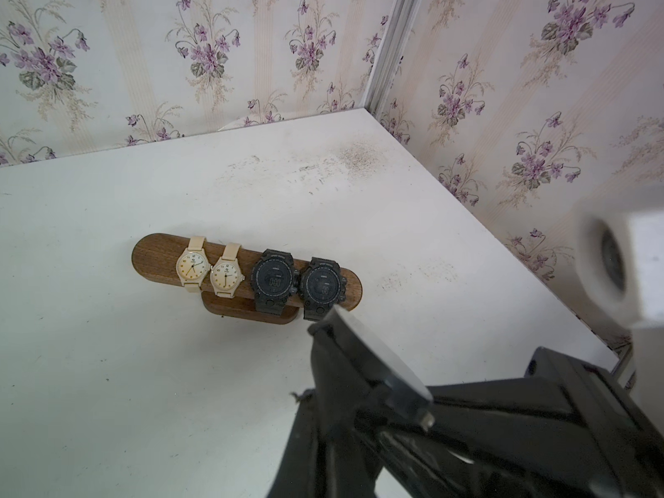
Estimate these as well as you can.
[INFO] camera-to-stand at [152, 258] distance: 0.290 m
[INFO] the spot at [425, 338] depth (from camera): 0.409 m
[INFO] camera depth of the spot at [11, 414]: 0.260 m
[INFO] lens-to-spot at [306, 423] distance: 0.077 m
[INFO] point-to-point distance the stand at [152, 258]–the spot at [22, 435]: 0.189 m
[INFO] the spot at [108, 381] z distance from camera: 0.292 m
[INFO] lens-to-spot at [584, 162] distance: 0.490 m
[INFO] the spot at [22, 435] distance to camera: 0.254 m
